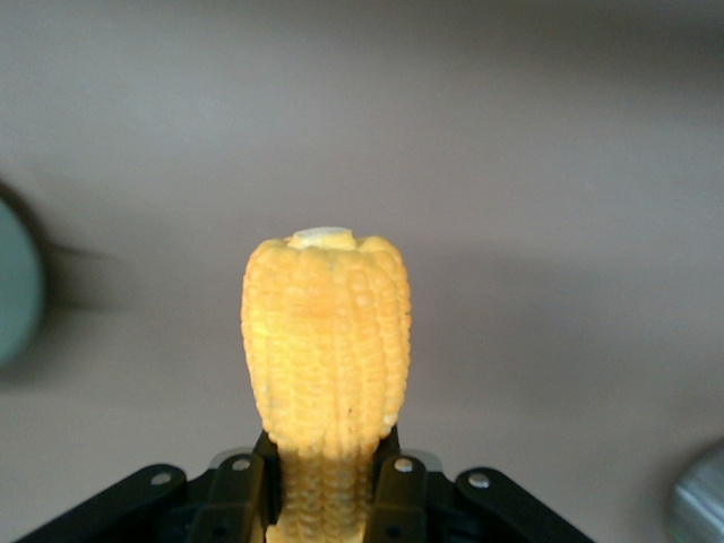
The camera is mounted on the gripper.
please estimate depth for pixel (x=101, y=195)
47.8cm
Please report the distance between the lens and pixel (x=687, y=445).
53.1cm
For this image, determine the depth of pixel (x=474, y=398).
52.2cm
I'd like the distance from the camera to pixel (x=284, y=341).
11.5cm
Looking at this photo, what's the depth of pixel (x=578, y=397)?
52.0cm
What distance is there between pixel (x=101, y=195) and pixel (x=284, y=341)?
46.3cm
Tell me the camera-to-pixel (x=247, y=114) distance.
45.7cm
